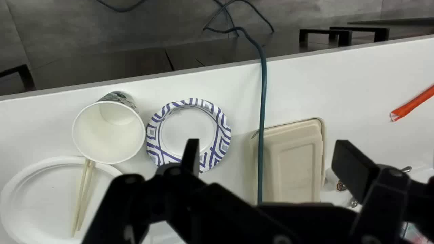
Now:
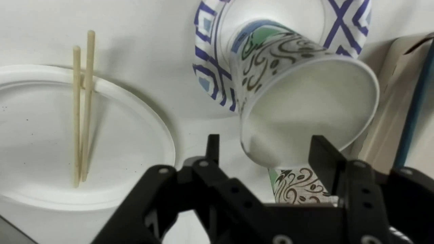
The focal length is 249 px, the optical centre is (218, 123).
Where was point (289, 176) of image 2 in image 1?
hidden
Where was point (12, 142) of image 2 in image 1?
[39, 203]
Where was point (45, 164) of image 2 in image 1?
[55, 218]
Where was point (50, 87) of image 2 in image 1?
[70, 167]
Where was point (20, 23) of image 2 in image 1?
[62, 137]
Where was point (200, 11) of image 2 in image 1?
[147, 127]
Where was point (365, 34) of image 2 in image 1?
[228, 131]
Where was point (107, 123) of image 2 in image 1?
[99, 187]
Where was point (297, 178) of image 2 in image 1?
hidden
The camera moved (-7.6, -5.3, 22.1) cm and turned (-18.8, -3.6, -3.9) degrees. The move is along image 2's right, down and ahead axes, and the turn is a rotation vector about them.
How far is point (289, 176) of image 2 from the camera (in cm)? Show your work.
Match in image 1: hidden, so can't triangulate
Depth ≈ 28.4 cm
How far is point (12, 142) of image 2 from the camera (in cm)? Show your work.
Match in image 1: (39, 203)
Lens distortion: small
Corrected for the turn = (39, 203) rotated by (18.8, 3.6, 3.9) degrees = (66, 107)
Shift in x = 66 - 12 = 54 px
Pixels from centre = 66 - 218 = -152 px
Depth = (focal length * move right - pixels from centre * move ahead) / shift = (249 * (-7.6) - (-152) * 22.1) / 54 = (-1892.4 - (-3359.2)) / 54 = 1466.8 / 54 = 27.2 cm
